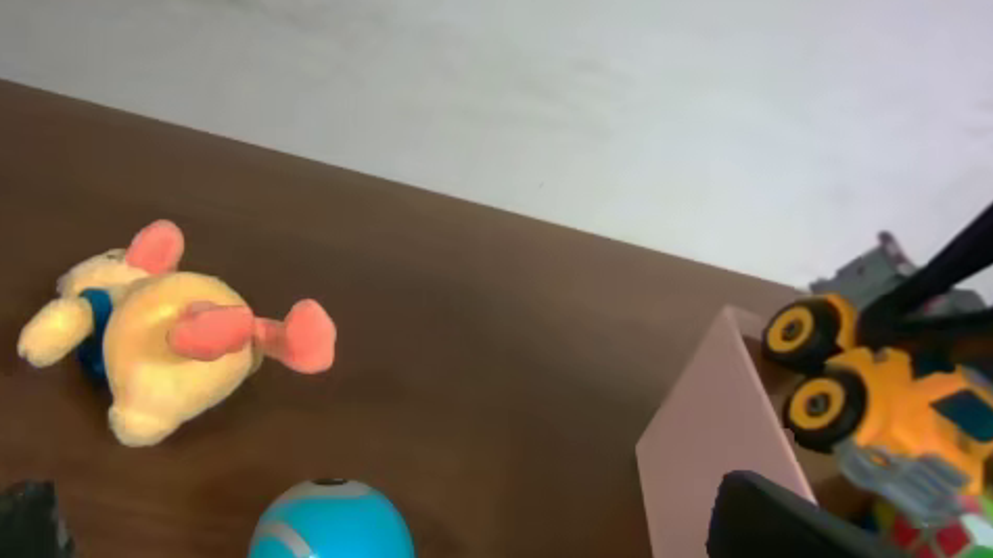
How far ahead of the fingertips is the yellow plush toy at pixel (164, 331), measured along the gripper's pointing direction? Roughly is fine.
The yellow plush toy at pixel (164, 331): 17 cm.
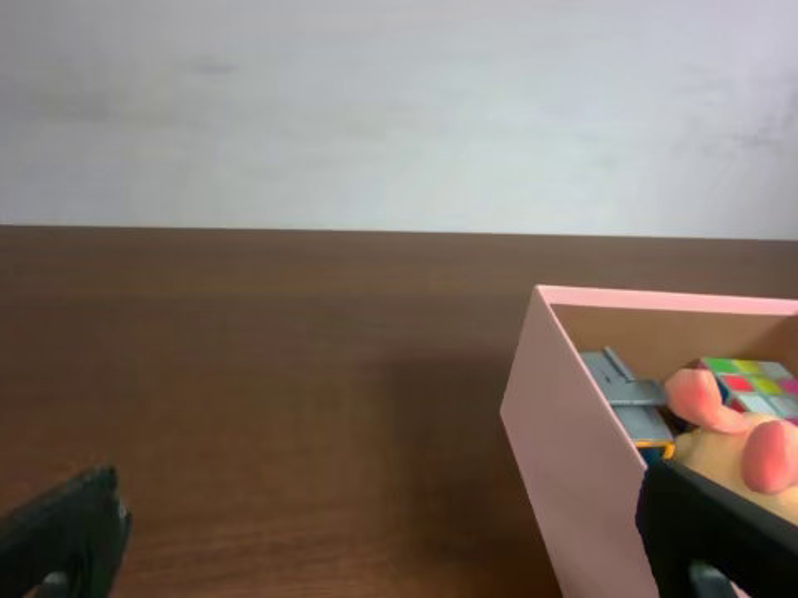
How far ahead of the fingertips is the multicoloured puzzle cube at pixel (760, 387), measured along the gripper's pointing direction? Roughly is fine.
The multicoloured puzzle cube at pixel (760, 387): 21 cm.
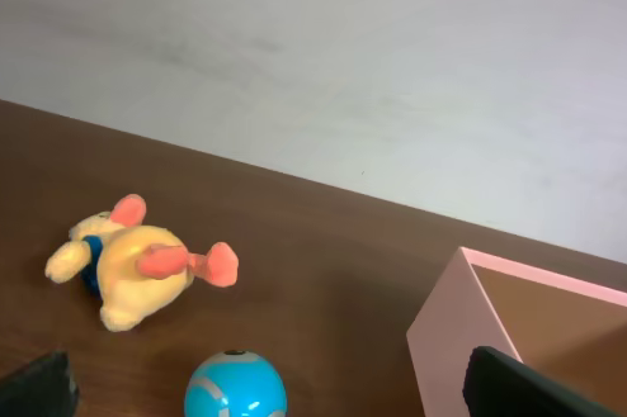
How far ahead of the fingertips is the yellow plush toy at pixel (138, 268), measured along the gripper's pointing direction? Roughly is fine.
The yellow plush toy at pixel (138, 268): 15 cm.
